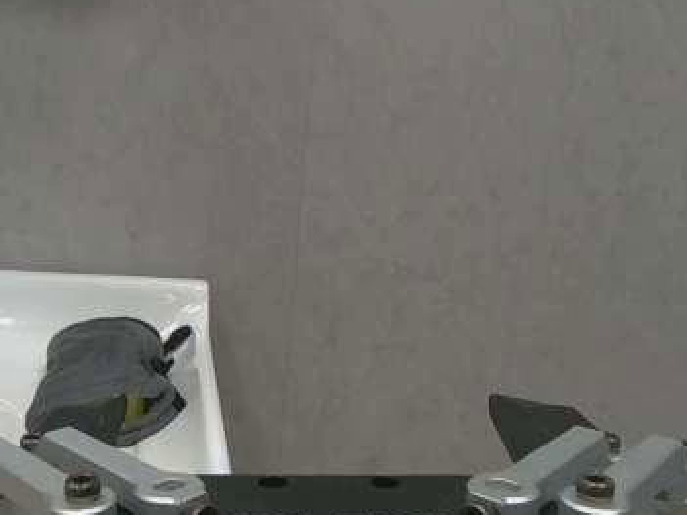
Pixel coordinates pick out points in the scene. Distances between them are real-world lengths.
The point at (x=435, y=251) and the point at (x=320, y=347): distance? The real-world distance between the point at (x=435, y=251) and the point at (x=320, y=347) is approximately 15.2 centimeters.
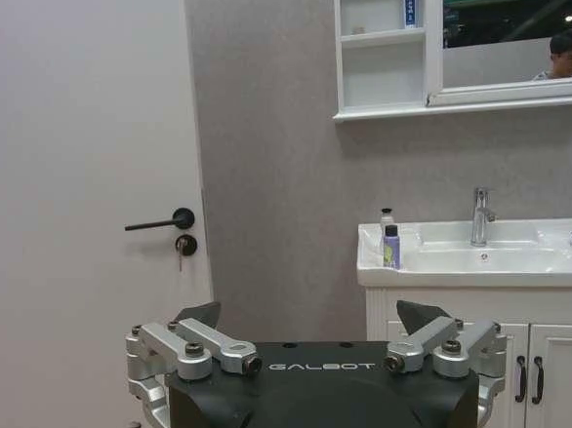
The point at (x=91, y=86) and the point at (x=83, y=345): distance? The real-world distance between the point at (x=91, y=86) and the point at (x=83, y=345) is approximately 64.4 centimeters.
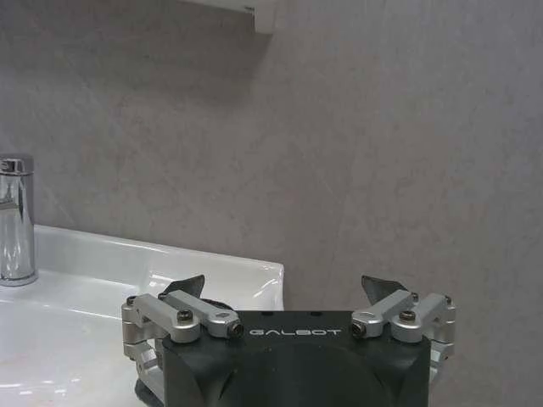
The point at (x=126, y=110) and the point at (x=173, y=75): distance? The real-world distance between the point at (x=126, y=110) and the point at (x=173, y=75) is approximately 9.4 centimeters.
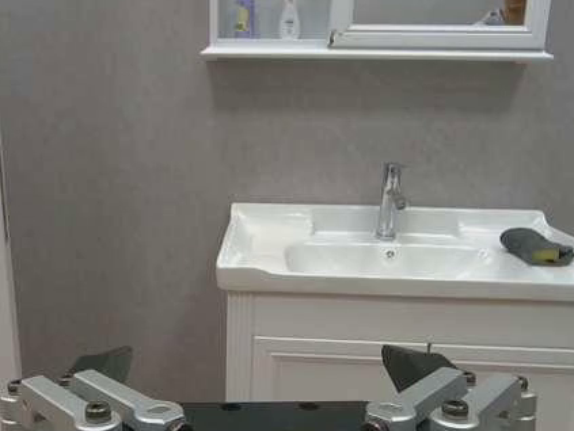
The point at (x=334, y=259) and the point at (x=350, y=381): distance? The real-world distance between the point at (x=334, y=259) and the point at (x=350, y=381) is approximately 36.1 centimeters.
